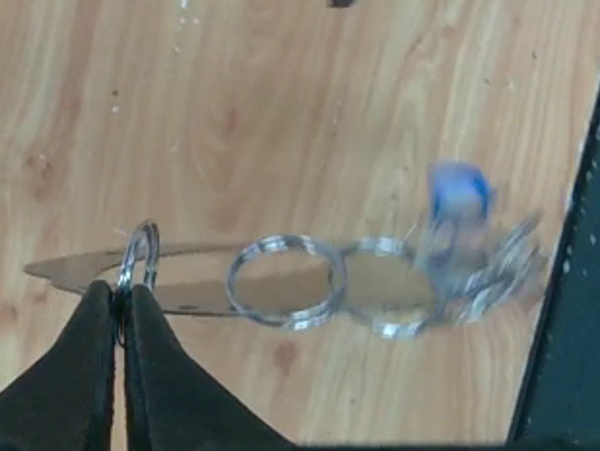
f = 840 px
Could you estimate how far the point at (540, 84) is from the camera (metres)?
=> Around 0.441 metres
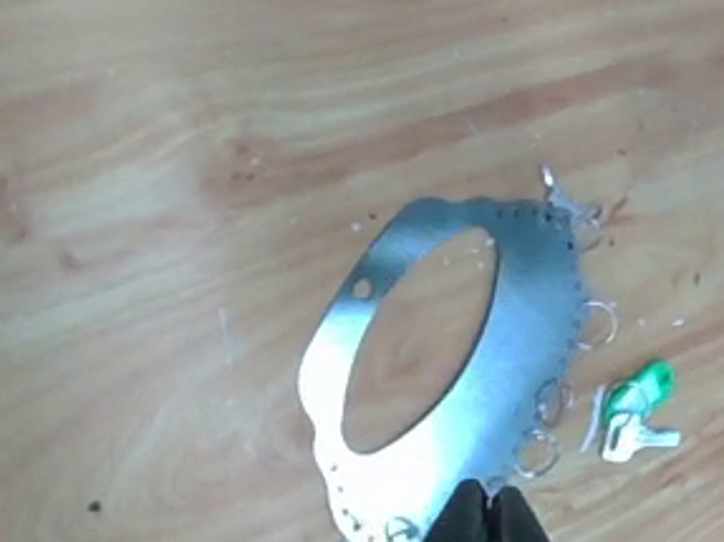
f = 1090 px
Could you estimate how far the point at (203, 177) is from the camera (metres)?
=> Around 0.425 metres
